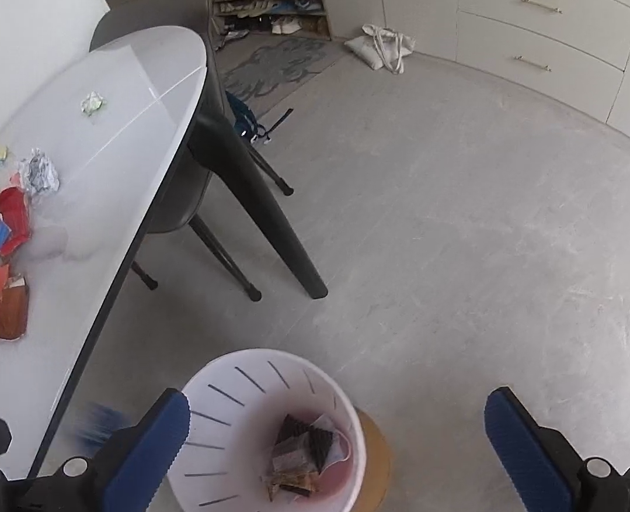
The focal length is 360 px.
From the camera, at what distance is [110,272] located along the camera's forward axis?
25.5 cm

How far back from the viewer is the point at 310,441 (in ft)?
1.769

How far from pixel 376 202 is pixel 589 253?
0.741 m

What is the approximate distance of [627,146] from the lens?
1.098 m

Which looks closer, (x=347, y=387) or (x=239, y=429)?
(x=239, y=429)

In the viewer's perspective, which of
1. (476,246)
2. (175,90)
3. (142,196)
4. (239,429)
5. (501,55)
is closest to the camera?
(142,196)

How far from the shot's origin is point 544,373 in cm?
77.7

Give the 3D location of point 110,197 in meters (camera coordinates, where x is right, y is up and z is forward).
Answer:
(-0.198, 0.060, 0.305)

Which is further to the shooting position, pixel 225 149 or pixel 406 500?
pixel 406 500

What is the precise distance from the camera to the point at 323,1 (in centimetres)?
171.5

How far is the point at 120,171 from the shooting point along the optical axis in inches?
12.81

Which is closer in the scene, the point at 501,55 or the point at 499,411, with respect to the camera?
the point at 499,411

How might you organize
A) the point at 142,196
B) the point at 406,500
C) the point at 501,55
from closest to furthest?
the point at 142,196
the point at 406,500
the point at 501,55

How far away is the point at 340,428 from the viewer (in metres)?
0.521

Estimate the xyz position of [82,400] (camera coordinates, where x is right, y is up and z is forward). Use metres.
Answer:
(-0.854, -0.493, 1.032)

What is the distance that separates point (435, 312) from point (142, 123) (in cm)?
84.1

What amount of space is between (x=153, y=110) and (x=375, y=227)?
85.1 cm

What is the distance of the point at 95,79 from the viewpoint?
564 millimetres

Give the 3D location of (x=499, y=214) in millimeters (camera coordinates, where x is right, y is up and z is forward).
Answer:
(597, 147, 1064)

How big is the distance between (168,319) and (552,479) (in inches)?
47.42

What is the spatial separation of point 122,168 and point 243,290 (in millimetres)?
810

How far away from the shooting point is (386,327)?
37.48 inches

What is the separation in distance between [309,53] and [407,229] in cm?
142.2
